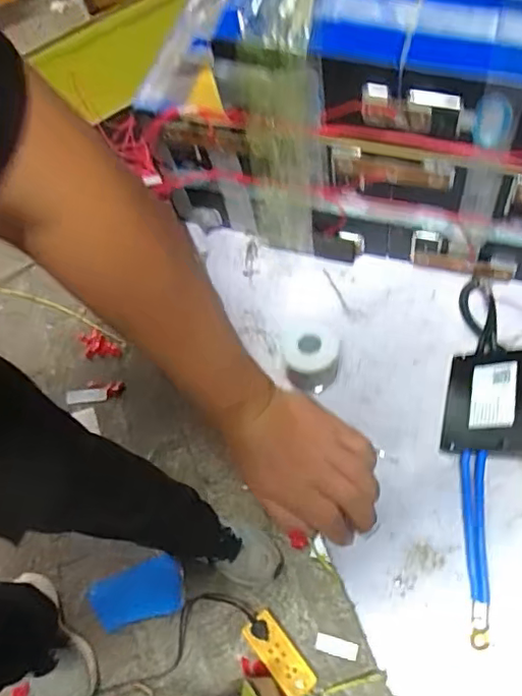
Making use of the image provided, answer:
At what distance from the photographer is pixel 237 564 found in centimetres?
113.1

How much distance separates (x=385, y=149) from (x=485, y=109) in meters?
0.093

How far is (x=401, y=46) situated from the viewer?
45.8 centimetres

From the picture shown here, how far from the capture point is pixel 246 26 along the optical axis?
1.599ft

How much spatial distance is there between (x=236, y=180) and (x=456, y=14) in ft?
0.824

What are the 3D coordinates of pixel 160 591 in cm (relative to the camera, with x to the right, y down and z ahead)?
(-19.2, 50.8, 120.6)

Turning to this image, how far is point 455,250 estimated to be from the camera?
1.957 feet

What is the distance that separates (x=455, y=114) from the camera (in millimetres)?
455

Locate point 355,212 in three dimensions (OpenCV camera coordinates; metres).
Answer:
(0.102, -0.133, 0.586)

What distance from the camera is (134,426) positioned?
1.385 m

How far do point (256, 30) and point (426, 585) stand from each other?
47.1cm

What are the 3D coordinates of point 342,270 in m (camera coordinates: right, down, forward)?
(0.097, -0.082, 0.640)

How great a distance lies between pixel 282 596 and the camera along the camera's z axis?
114.6 centimetres

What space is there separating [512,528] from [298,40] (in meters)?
0.438

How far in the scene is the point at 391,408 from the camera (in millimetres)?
545

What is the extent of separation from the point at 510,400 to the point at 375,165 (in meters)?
0.241

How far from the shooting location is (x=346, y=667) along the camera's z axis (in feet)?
3.467
